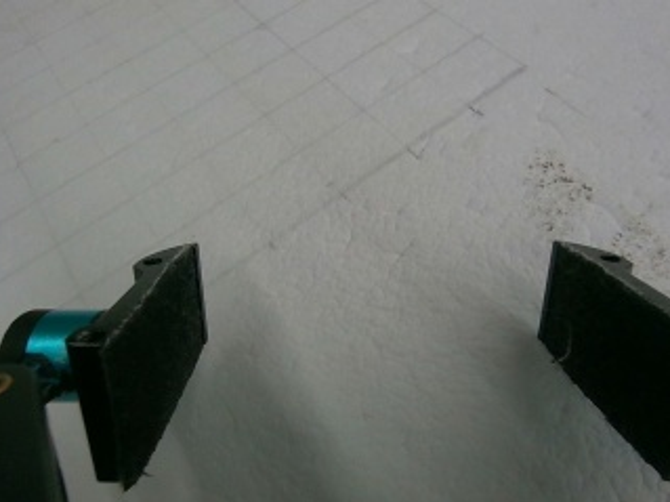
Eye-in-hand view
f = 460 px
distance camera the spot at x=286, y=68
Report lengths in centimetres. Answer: Close to 15.2 cm.
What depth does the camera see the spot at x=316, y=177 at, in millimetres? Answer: About 129 mm from the camera.
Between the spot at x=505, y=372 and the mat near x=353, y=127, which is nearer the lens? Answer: The spot at x=505, y=372 sits closer.
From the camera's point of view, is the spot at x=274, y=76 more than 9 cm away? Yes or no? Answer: yes
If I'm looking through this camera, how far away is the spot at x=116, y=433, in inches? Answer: Around 2.4 in.
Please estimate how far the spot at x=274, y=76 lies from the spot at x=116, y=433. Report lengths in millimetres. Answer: Around 122 mm, point to point.
